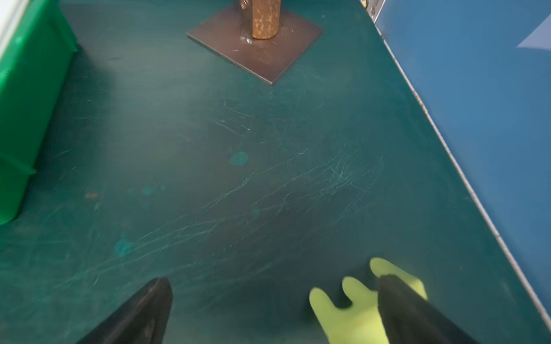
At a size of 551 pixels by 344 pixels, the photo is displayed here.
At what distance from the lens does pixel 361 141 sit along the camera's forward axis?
0.25 meters

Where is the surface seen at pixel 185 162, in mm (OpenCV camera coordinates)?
(-87, -9, 210)

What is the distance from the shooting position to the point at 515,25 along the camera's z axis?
228 mm

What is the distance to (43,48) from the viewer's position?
20.1cm

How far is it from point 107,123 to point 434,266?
335mm

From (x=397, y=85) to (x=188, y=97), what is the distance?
0.888ft

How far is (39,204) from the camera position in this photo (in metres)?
0.17

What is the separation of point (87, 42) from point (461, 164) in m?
0.49

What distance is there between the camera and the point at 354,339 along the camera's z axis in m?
0.14

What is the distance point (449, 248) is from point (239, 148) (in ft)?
0.71

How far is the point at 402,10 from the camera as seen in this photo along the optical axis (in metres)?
0.37

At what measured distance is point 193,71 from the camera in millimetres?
266

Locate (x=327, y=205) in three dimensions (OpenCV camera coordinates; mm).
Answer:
(50, 29, 209)

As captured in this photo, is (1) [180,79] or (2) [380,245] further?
(1) [180,79]

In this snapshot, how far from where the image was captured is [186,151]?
21.5 centimetres

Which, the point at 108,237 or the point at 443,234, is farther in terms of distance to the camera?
the point at 443,234

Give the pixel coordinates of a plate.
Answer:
[254,44]

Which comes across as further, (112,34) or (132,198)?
(112,34)
